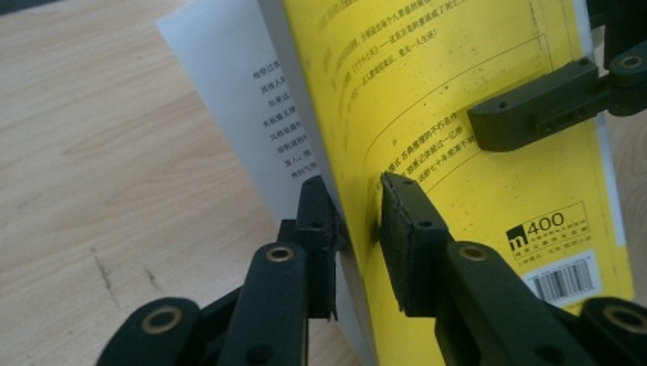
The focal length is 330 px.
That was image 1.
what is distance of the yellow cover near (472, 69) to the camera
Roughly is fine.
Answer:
approx. 0.13 meters
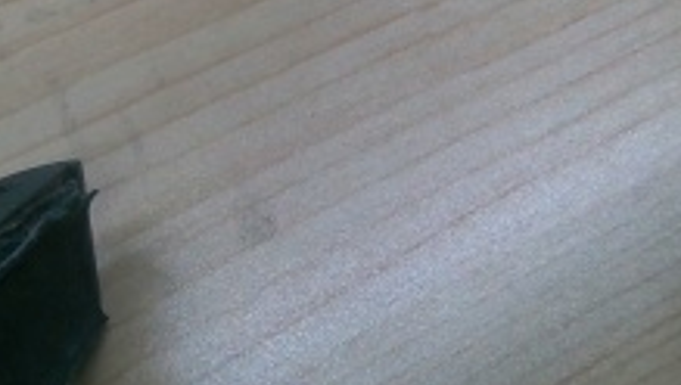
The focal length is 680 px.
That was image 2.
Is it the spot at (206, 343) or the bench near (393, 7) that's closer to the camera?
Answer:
the spot at (206, 343)
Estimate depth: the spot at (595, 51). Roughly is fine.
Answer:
approx. 0.12 meters
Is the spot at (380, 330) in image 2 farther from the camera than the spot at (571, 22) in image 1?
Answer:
no
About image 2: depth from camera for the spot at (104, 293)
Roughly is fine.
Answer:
approx. 0.10 meters
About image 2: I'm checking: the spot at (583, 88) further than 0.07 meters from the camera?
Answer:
yes
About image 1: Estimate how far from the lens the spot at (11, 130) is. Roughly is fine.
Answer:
approx. 0.24 meters
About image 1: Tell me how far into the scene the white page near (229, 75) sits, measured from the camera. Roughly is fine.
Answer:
approx. 0.14 meters
